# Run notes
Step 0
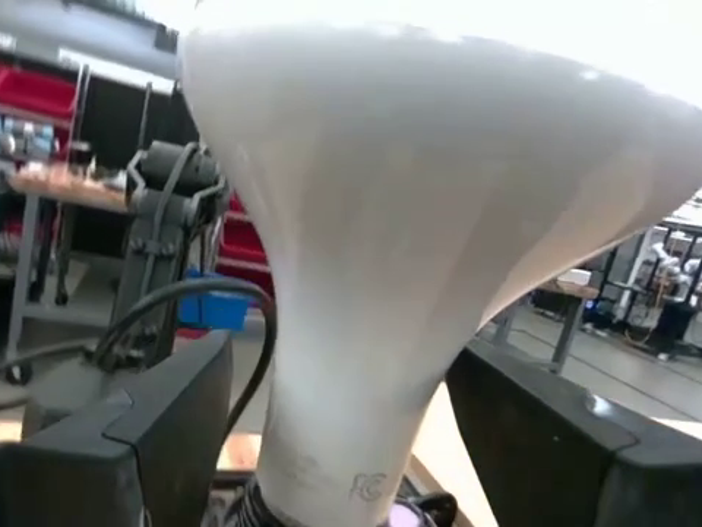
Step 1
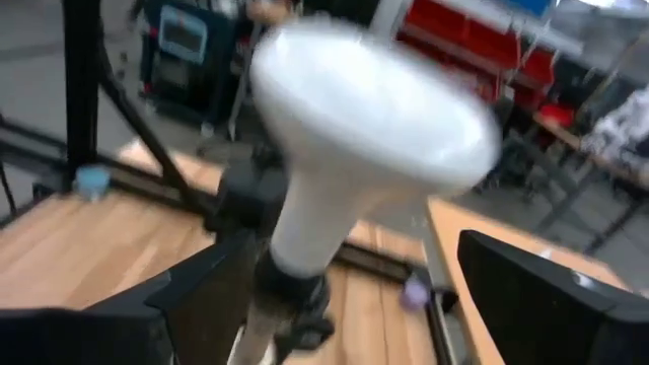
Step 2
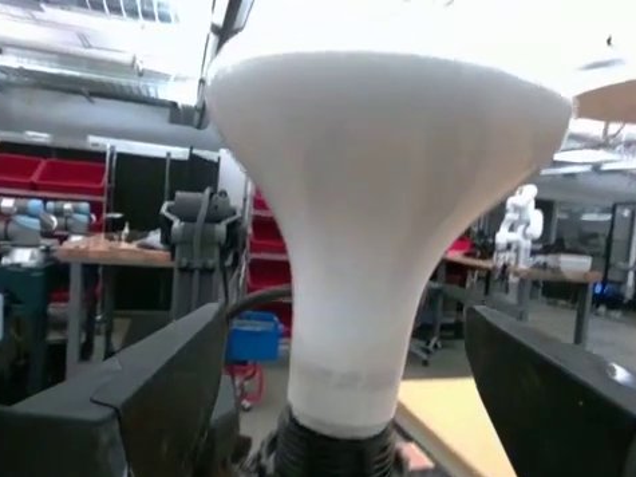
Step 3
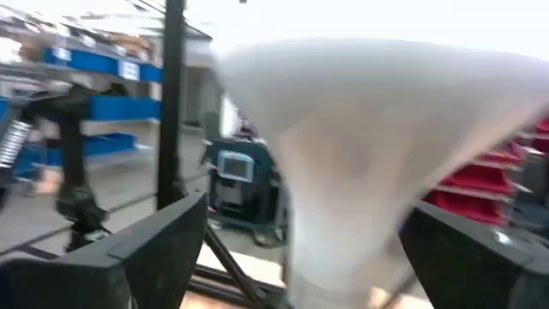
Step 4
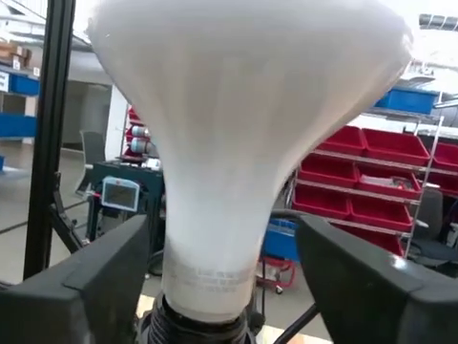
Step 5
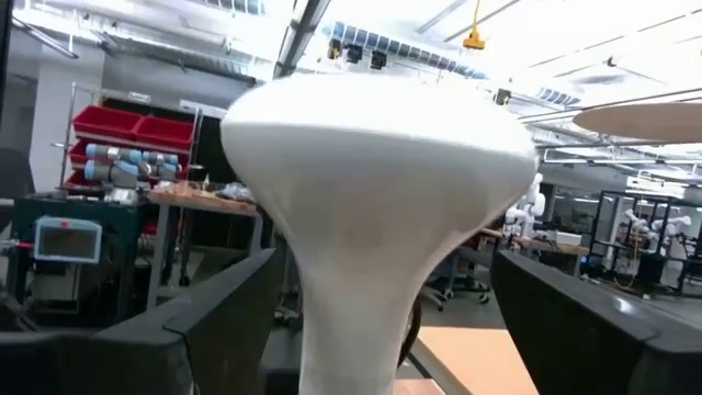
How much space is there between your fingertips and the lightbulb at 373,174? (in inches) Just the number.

1.3

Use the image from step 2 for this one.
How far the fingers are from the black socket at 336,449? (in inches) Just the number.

1.4

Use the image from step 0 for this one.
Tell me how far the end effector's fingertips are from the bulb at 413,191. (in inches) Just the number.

1.9

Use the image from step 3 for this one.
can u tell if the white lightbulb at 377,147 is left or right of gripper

right

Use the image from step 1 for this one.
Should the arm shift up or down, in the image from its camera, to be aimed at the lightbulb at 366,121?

up

